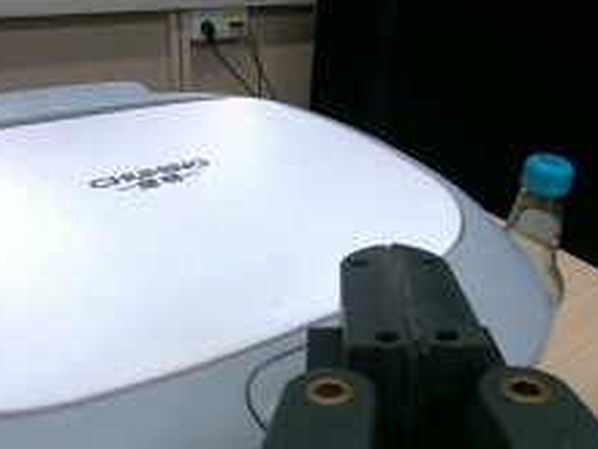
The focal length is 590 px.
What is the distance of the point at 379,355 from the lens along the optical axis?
0.078 meters

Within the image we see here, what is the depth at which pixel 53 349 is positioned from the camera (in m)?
0.123

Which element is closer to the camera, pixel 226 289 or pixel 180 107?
pixel 226 289

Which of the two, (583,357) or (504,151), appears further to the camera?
(504,151)

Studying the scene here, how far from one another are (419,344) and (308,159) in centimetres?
13.4

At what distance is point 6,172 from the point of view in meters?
0.189

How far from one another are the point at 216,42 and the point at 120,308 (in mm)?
1720

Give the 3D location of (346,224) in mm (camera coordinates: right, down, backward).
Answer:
(14, 0, -171)

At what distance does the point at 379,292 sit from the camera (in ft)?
0.306

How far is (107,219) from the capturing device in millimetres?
167

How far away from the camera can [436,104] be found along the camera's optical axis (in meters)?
1.356

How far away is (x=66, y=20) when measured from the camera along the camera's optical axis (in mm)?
1493

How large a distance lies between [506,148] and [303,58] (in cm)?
93.8

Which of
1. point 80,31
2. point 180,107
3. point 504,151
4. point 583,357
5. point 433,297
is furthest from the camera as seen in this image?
point 80,31

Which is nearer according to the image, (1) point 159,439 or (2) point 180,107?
(1) point 159,439

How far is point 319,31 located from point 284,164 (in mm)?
1508

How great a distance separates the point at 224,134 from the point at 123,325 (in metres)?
0.106

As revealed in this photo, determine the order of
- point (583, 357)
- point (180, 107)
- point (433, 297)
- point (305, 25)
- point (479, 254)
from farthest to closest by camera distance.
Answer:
1. point (305, 25)
2. point (583, 357)
3. point (180, 107)
4. point (479, 254)
5. point (433, 297)

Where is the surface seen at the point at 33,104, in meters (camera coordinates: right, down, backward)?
(-0.100, -0.045, -0.235)

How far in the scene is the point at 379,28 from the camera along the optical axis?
1.439 metres

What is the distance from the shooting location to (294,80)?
1.984 m

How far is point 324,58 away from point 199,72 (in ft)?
1.253

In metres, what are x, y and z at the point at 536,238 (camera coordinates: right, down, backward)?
(0.151, 0.009, -0.365)
